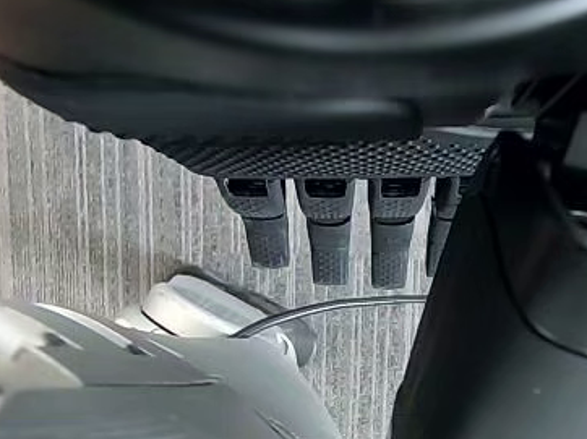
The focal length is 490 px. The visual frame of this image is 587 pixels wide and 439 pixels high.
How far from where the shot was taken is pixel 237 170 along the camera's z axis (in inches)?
4.50

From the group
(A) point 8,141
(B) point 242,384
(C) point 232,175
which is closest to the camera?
(C) point 232,175

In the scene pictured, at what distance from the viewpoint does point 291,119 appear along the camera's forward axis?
65 millimetres

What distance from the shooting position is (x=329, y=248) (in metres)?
0.189

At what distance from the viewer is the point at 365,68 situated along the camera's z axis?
0.054 m

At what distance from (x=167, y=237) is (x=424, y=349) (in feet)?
1.735

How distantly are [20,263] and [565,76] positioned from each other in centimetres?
62.8

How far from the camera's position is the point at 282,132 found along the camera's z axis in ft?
0.226

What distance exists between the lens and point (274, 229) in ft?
0.565

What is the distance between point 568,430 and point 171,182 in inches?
21.52

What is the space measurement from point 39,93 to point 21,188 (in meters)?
0.575

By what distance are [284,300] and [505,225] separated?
1.712ft

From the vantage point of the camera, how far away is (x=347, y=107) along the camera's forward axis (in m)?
0.062

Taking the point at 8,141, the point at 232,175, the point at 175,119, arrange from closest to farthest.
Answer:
1. the point at 175,119
2. the point at 232,175
3. the point at 8,141

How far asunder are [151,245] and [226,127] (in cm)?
53.0

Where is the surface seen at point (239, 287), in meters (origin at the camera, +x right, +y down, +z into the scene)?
(-0.060, 0.079, 0.571)

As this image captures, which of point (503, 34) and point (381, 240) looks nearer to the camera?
point (503, 34)

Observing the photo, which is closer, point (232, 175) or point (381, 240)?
point (232, 175)

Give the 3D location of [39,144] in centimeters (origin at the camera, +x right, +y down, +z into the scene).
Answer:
(-26.3, -7.6, 58.0)

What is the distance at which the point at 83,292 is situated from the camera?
58.2cm

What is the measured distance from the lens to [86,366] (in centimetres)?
7.0

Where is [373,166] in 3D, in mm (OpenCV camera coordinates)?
(17, -11, 104)

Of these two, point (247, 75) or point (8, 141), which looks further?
point (8, 141)
